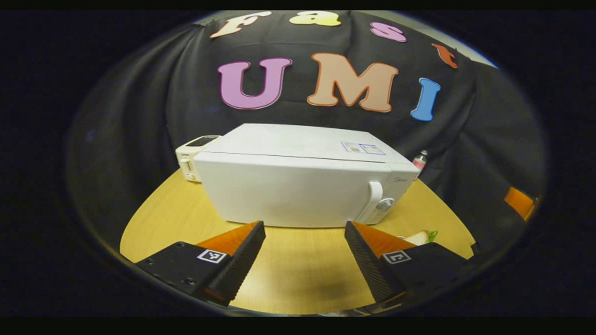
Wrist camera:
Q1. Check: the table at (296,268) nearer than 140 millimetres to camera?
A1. no

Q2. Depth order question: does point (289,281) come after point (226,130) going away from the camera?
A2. no

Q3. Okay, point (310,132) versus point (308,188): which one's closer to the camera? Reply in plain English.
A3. Of point (310,132) and point (308,188), the lower depth value goes to point (308,188).

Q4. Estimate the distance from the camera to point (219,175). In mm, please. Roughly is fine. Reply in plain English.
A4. From where the picture was taken, point (219,175) is about 237 millimetres away.

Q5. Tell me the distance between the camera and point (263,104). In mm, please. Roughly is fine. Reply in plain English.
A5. As far as I can tell, point (263,104) is 565 millimetres from the camera.

